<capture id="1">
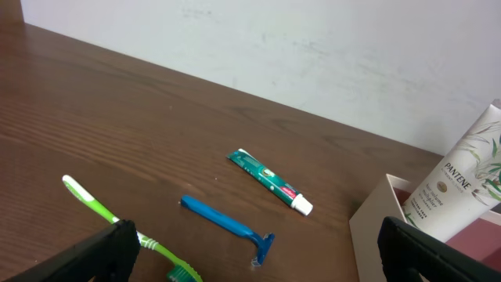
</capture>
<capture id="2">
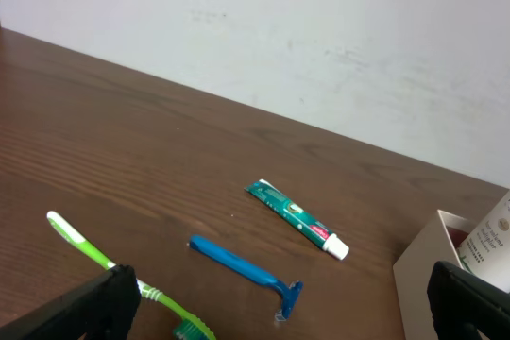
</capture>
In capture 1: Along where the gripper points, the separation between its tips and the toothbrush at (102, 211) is 13 centimetres.
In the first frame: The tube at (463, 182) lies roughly 24 centimetres from the fingertips.
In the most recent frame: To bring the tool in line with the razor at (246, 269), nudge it left.
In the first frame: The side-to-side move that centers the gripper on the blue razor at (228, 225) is 3 centimetres left.
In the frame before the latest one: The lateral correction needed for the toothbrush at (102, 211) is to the left.
